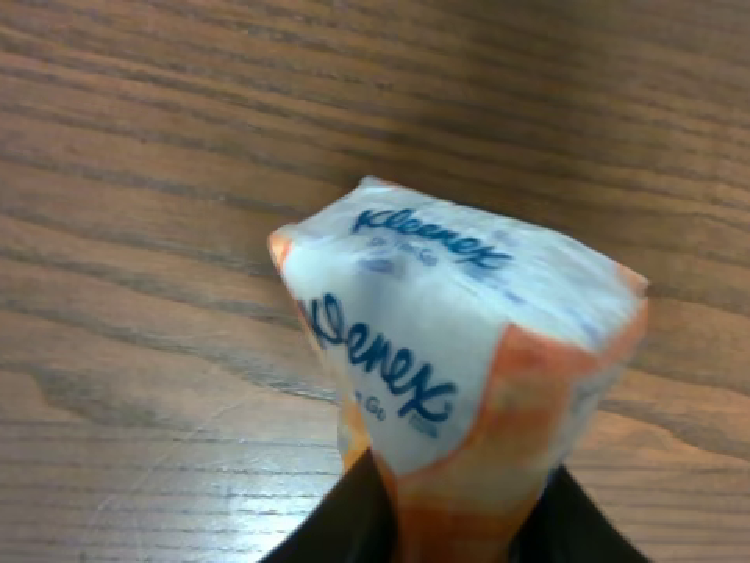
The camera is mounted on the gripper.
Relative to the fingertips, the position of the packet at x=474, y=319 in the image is higher.
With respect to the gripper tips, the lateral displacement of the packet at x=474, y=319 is 0.5 cm right.
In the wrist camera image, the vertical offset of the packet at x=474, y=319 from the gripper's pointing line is 3.0 cm up.
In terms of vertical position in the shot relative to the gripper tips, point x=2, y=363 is further up.
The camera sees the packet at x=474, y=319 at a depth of 8.4 cm.
